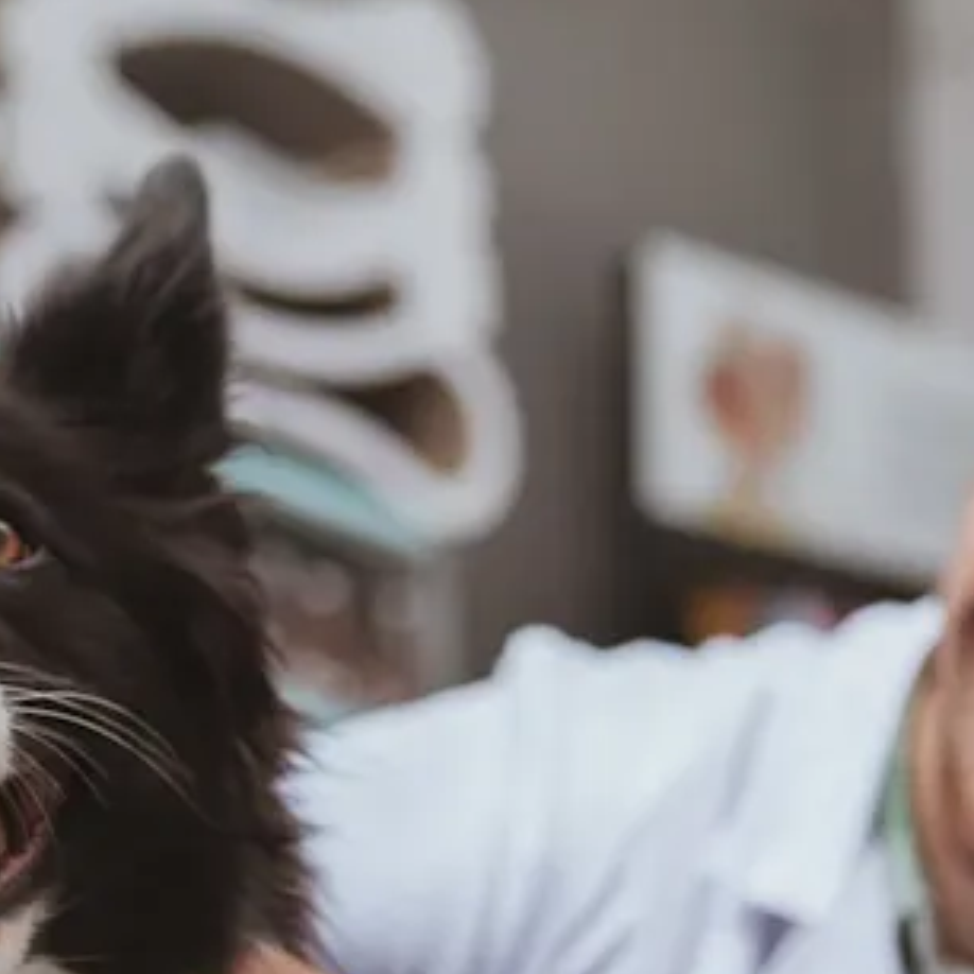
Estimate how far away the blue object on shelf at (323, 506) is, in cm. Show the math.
Edges: (224, 461), (427, 548)
Physical span: about 14.3 cm
Apparent span = sqrt((427 - 224)^2 + (548 - 461)^2) = 221 px
Focal length: about 2240 px
Depth = focal length * physical span / apparent span = 2240 * 14.3 / 221 = 144.9 cm
